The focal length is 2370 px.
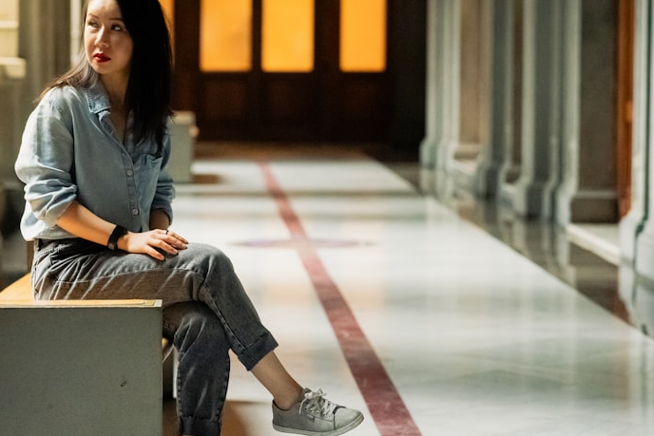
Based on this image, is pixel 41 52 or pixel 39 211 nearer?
pixel 39 211

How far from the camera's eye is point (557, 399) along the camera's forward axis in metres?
9.15

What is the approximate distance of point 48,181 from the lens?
6626mm

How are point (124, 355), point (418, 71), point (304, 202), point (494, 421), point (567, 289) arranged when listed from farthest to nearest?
1. point (418, 71)
2. point (304, 202)
3. point (567, 289)
4. point (494, 421)
5. point (124, 355)

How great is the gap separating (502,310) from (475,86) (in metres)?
16.8

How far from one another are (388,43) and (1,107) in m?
22.5

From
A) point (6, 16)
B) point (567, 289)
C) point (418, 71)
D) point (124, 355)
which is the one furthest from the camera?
point (418, 71)

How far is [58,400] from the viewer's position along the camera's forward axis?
236 inches

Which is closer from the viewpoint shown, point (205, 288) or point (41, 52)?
point (205, 288)

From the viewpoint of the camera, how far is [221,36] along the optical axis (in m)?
40.4

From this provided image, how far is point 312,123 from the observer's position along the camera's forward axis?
40.7 metres

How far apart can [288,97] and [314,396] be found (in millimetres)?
33865

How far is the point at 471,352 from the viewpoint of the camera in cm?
1068

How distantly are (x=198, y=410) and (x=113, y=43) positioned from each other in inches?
43.2

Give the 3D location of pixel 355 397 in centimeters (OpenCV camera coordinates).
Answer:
(11, 69, 918)

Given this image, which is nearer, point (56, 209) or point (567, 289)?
point (56, 209)

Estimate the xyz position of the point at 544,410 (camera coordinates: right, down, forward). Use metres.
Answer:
(0.81, 0.72, 8.85)

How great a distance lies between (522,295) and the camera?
13476mm

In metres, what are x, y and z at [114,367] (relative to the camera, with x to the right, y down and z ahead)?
(-0.54, 0.38, 5.99)

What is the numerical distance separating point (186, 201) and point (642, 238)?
26.7ft

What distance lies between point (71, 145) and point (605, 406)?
301 centimetres

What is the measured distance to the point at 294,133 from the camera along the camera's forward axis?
40649 mm

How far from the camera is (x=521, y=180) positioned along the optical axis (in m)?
21.9
